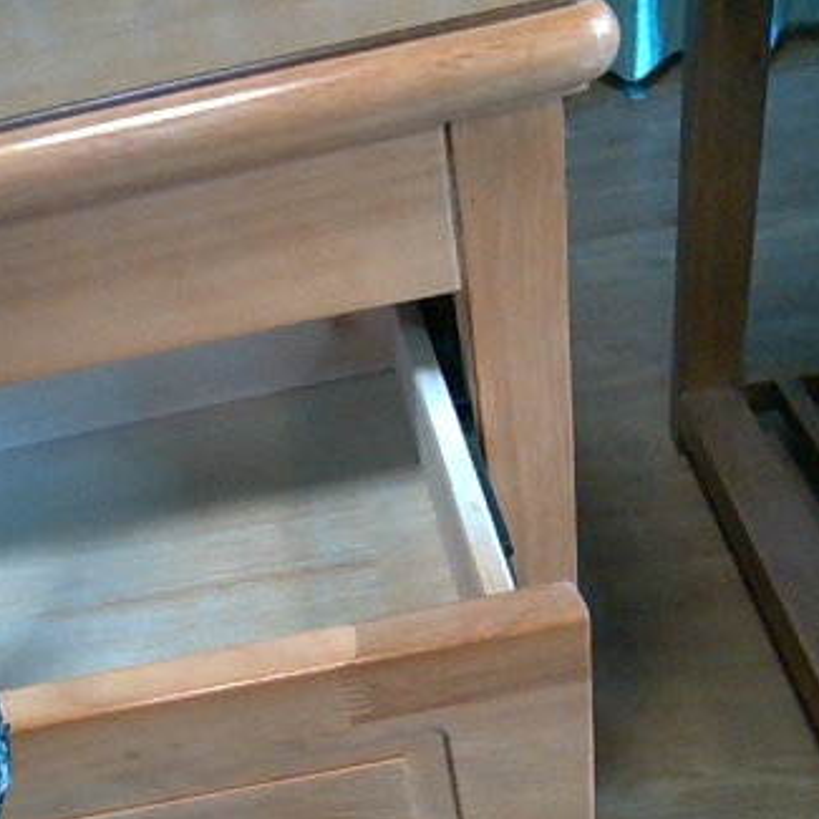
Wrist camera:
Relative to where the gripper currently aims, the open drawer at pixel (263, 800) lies 2.3 cm left and 13.8 cm down.
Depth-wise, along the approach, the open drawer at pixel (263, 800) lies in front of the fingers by 11.8 cm.
